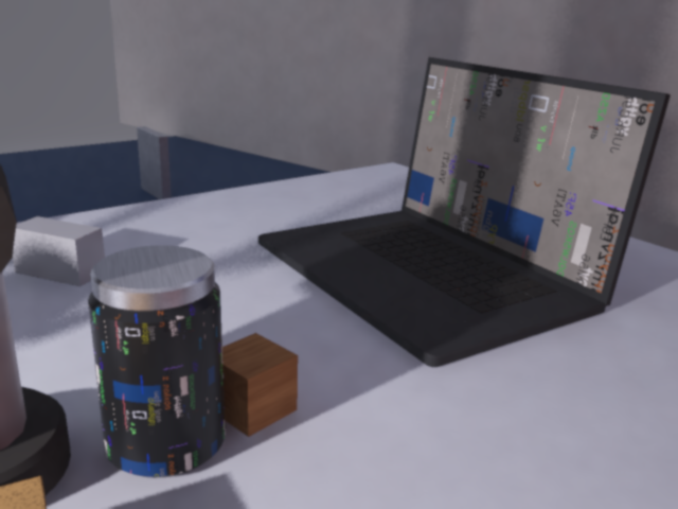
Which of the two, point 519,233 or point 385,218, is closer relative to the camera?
point 519,233

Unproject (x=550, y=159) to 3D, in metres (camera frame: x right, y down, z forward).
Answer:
(0.237, -0.106, 0.752)

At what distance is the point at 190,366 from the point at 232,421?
9.9 cm

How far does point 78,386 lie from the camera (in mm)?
544

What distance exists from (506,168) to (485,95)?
0.319ft

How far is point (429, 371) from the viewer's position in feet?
1.92

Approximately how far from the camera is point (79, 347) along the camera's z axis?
1.977 ft

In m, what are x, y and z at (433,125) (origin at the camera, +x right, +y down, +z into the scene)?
(0.129, -0.175, 0.910)

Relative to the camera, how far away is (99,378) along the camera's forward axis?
1.413 ft

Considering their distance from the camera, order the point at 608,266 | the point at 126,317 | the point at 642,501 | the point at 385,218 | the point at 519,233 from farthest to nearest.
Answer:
the point at 385,218
the point at 519,233
the point at 608,266
the point at 642,501
the point at 126,317

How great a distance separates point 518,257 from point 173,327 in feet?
1.66

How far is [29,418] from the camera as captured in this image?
44.5cm

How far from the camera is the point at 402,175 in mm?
1210

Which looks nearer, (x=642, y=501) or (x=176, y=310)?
(x=176, y=310)

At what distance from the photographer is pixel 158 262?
434mm

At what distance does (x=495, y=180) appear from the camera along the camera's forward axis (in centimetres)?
82.2

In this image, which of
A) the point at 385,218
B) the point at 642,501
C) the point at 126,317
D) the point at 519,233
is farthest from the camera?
the point at 385,218

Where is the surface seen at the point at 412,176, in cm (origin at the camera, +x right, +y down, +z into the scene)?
(10.5, -11.1, 95.3)

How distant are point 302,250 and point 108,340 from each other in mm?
419

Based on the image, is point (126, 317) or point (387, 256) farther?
point (387, 256)

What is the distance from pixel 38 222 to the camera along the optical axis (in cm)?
74.8

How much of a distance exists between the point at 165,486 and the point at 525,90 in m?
0.58

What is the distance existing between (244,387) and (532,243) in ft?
1.42
